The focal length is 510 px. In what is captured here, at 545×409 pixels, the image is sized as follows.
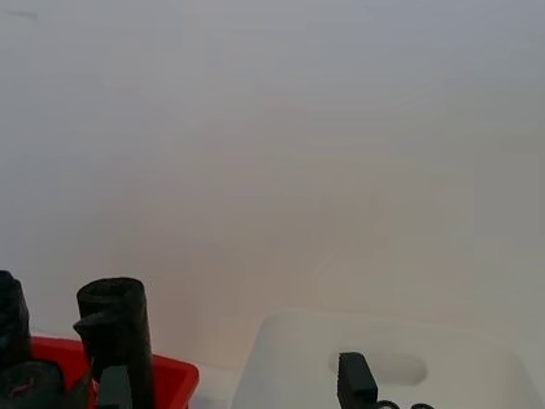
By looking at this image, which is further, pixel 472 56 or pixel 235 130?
pixel 235 130

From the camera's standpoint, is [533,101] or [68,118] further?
[68,118]

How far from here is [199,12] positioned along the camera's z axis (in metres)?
0.428

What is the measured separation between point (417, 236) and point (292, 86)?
0.166 metres

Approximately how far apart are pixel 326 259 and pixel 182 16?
9.77 inches

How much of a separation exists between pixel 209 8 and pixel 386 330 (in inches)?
11.95

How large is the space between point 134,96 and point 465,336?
34.8cm

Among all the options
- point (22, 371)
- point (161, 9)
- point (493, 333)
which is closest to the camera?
point (22, 371)

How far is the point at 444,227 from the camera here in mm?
442

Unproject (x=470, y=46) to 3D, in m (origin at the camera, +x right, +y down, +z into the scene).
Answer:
(0.146, -0.117, 0.396)

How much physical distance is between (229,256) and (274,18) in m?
0.219

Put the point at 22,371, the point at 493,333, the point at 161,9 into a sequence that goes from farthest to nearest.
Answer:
the point at 493,333 → the point at 161,9 → the point at 22,371

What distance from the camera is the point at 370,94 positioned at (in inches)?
16.57

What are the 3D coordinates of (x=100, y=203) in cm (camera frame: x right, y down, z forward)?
(-17.4, -0.1, 50.4)

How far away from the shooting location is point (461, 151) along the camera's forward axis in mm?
421

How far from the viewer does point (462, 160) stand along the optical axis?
0.422 metres

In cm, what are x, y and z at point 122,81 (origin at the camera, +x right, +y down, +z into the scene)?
(-13.8, -11.3, 46.0)

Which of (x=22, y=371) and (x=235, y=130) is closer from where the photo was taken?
(x=22, y=371)

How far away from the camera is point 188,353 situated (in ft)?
1.781

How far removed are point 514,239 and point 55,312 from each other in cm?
47.4

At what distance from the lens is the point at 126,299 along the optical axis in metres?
0.341

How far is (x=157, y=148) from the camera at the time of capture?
0.473 meters

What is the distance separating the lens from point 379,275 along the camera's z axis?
468 millimetres
